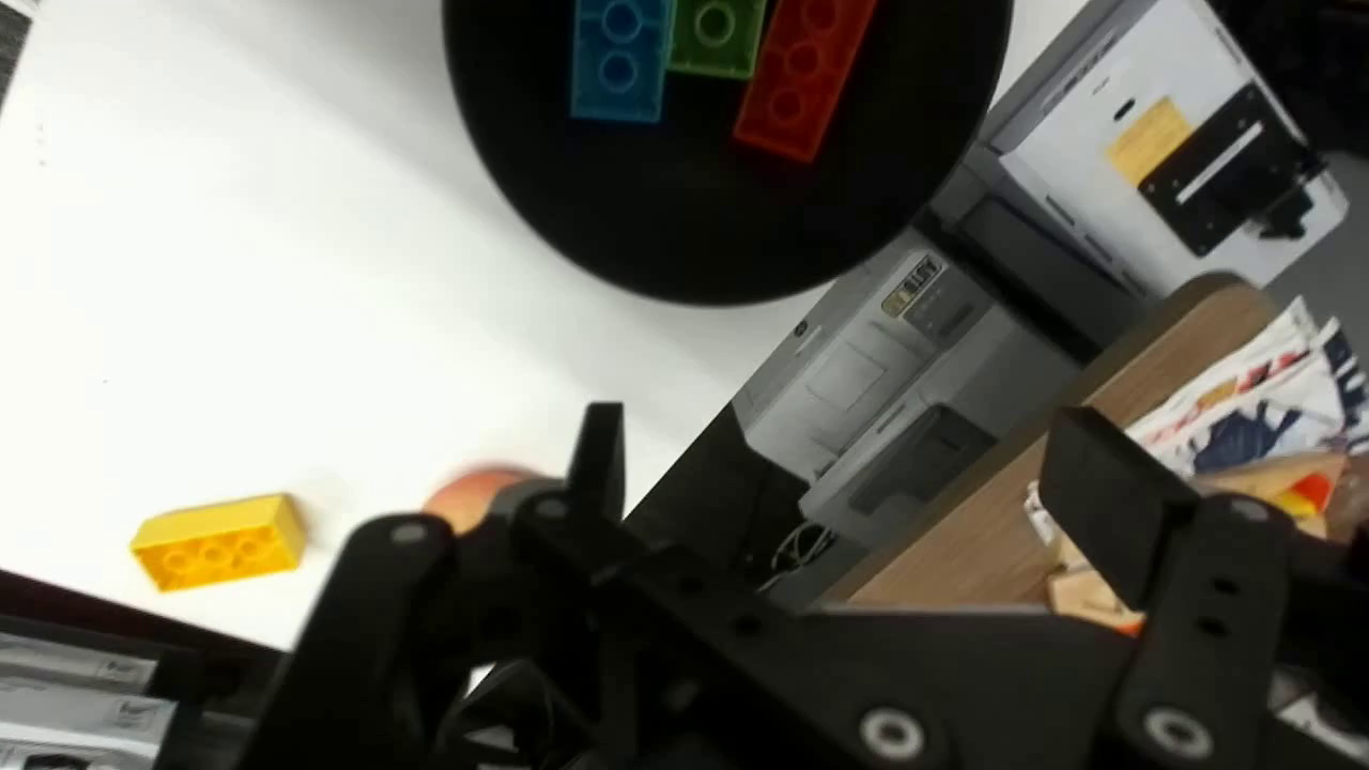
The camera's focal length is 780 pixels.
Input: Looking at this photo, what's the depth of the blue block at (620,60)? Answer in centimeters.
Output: 26.0 cm
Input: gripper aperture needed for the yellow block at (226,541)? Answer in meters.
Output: 0.037 m
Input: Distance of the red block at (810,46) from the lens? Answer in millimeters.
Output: 277 mm
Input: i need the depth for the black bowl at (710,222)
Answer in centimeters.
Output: 29.9 cm
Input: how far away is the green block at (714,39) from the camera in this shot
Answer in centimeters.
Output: 27.1 cm
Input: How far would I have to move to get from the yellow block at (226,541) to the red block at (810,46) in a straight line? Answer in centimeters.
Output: 33.1 cm
